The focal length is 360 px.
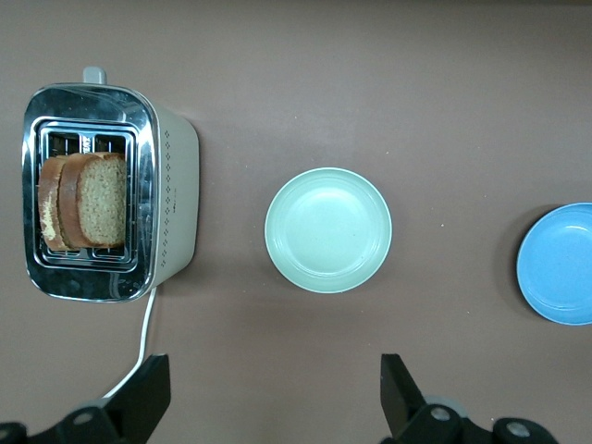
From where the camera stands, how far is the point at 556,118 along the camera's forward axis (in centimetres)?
56.5

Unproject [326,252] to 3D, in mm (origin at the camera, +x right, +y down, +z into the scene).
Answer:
(46, 44, 584)

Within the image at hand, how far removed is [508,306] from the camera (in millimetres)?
596

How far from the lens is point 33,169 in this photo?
0.396 meters

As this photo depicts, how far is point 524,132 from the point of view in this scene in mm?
567

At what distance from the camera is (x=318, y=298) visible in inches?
23.60

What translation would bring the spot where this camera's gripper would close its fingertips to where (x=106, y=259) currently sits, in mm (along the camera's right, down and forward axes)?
(-213, -23, 249)

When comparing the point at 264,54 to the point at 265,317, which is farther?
the point at 265,317

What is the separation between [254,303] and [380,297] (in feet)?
0.691

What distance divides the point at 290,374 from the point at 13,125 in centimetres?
61.3

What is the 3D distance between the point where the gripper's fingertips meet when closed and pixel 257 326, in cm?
45.8

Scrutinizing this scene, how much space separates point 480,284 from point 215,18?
60.4cm

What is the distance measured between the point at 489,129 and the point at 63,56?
68.7 cm

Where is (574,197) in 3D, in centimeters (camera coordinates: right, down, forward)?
(44.8, -4.6, 57.6)

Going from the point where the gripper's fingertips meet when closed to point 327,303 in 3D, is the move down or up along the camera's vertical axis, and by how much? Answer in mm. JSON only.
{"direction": "down", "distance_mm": 68}

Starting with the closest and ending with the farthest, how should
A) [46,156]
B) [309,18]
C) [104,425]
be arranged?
1. [104,425]
2. [46,156]
3. [309,18]

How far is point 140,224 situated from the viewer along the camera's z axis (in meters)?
0.407

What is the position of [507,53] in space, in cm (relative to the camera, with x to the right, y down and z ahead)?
(32.6, -27.0, 55.5)

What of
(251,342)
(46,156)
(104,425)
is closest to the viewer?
(104,425)

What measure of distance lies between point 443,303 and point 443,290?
0.022 m

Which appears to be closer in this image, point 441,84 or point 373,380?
point 441,84

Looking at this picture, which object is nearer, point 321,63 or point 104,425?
point 104,425

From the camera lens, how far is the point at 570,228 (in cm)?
57.3

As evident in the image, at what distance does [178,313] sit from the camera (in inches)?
23.78

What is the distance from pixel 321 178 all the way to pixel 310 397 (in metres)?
0.375

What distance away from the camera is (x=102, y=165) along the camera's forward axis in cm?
38.5

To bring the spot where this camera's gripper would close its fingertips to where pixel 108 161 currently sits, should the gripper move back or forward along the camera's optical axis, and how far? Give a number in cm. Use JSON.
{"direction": "forward", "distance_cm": 22.9}
